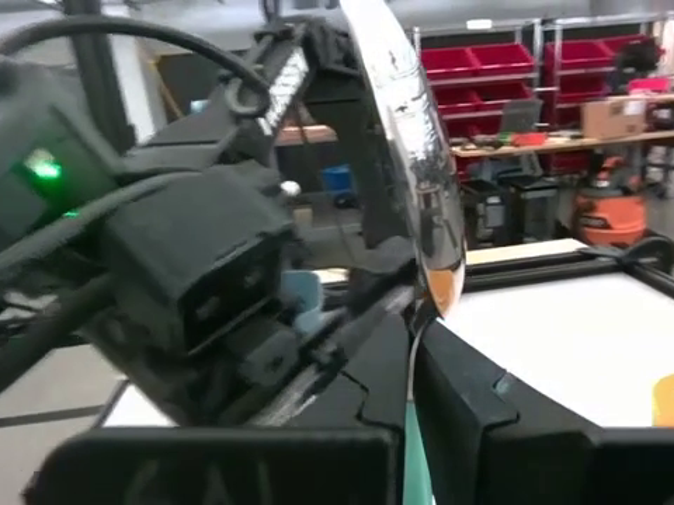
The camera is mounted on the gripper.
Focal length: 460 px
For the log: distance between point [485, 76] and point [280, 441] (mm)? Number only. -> 4484
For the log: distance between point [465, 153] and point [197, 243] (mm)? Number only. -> 3292
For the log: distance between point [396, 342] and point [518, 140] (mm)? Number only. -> 3510
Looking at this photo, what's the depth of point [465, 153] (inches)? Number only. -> 126
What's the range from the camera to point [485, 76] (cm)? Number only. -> 400
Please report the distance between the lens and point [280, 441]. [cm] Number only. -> 3
